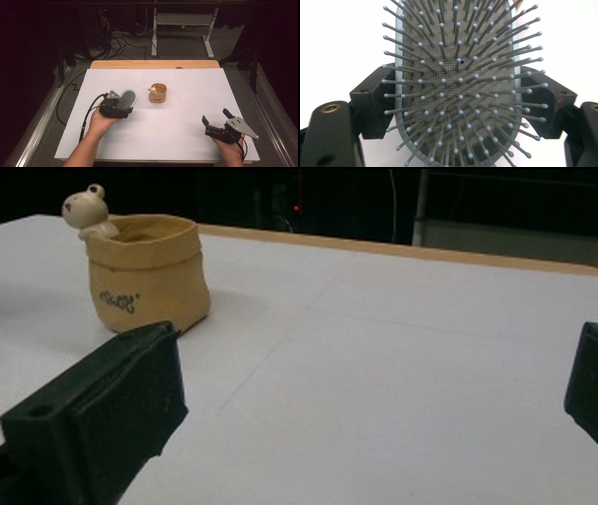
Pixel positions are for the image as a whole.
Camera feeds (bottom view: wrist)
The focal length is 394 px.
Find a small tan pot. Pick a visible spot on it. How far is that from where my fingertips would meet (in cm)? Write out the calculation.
Where the fingertips would meet: at (371, 347), depth ~ 11.2 cm
Small tan pot: at (147, 271), depth ~ 26.3 cm
Ahead = object depth - fingertip depth = 26.3 - 11.2 = 15.1 cm
Right of the fingertips ~ -13.9 cm
Down from the fingertips ~ -4.2 cm
Total distance = sqrt(ahead**2 + right**2 + down**2) = sqrt(15.1**2 + (-13.9)**2 + (-4.2)**2) = 20.9 cm
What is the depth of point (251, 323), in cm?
31.4
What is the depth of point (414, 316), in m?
0.323
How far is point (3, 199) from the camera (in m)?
1.167
